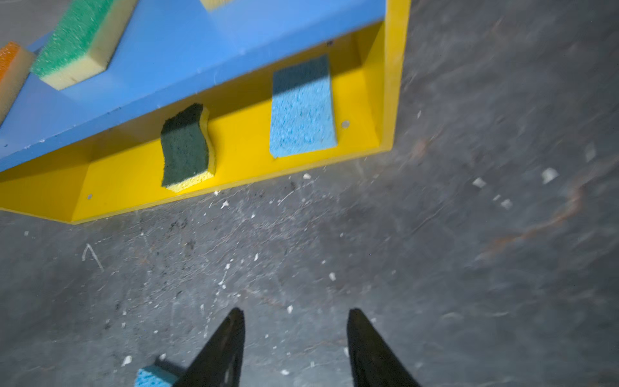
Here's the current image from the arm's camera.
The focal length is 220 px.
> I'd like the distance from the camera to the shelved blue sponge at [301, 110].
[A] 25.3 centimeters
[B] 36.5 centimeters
A
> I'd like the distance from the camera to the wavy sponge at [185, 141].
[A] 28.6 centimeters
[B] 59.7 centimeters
A
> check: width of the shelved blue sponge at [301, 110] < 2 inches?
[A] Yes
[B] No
B
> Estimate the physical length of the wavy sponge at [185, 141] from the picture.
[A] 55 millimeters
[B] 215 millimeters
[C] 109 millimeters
C
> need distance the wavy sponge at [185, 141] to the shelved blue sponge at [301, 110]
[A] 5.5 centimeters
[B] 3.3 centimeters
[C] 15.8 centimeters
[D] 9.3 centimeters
C
